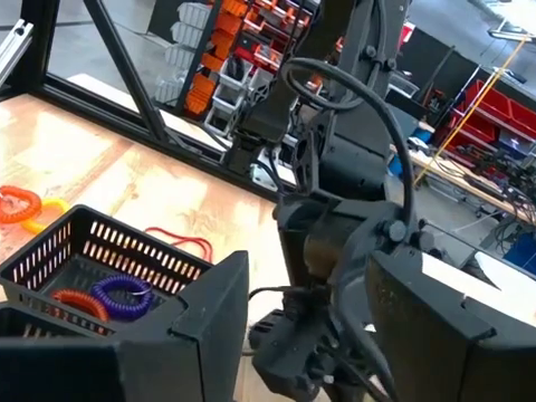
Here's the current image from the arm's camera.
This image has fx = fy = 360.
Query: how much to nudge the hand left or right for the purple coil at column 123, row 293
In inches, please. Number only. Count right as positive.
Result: -6.0
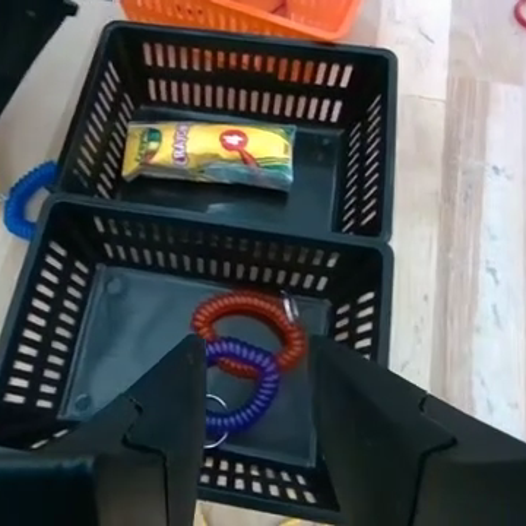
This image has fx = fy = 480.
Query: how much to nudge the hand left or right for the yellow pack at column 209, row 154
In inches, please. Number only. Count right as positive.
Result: -0.4
